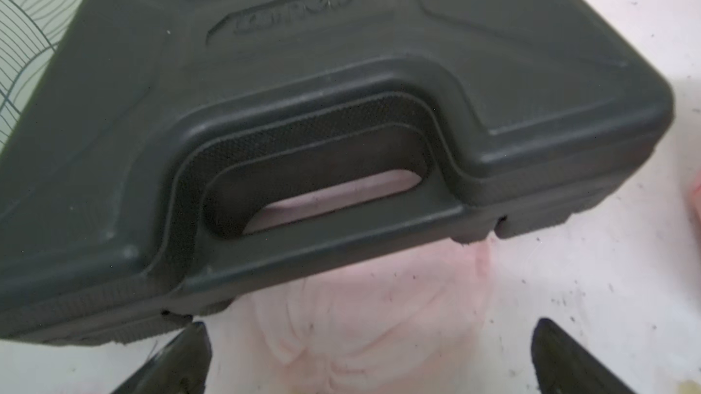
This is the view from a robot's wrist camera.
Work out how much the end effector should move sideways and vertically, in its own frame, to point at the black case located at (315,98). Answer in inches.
It's 0.8 in left and 2.1 in up in the gripper's frame.
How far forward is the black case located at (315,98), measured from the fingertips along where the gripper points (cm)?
Close to 4.9 cm.
